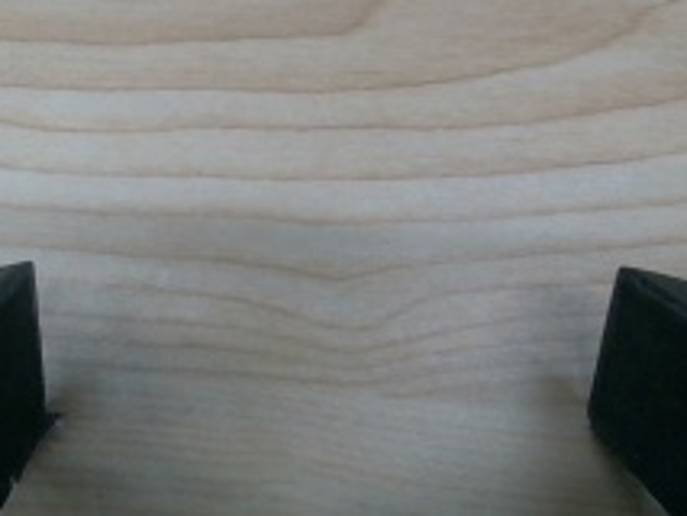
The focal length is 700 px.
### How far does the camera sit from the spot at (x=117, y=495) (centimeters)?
9.4 cm.

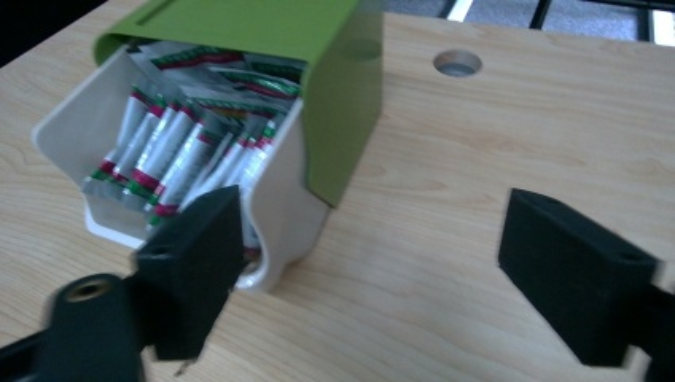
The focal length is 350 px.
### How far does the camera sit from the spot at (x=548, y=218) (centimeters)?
7.8 cm.

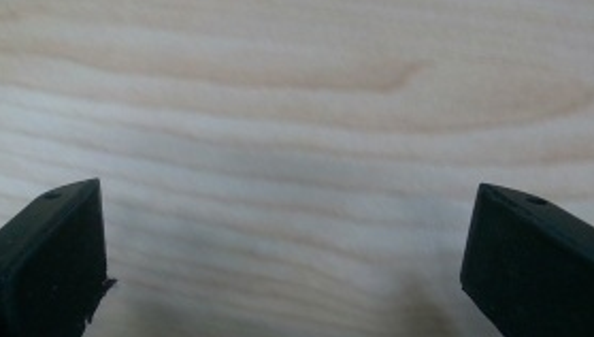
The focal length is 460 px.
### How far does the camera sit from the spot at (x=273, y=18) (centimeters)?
15.5 cm.

